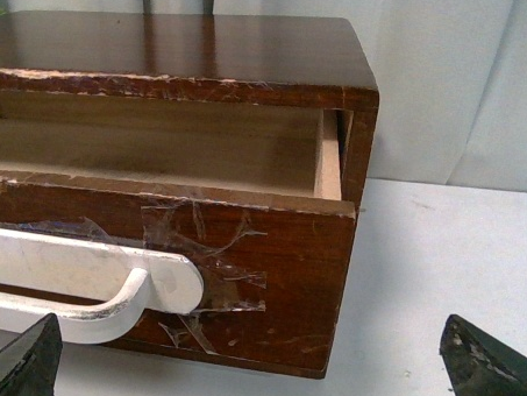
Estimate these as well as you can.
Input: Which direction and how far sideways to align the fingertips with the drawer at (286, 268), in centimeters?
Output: Roughly 2.2 centimeters right.
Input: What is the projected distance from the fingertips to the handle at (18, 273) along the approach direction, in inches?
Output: Around 3.3 inches forward.
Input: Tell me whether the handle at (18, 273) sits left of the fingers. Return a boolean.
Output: true
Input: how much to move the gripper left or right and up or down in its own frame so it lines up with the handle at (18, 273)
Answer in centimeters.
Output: You'd move 8.8 centimeters left and 4.8 centimeters down.
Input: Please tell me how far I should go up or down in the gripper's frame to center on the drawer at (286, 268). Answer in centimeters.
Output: It's 3.1 centimeters down.
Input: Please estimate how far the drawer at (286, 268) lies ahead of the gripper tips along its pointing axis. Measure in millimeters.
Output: Around 63 millimeters forward.
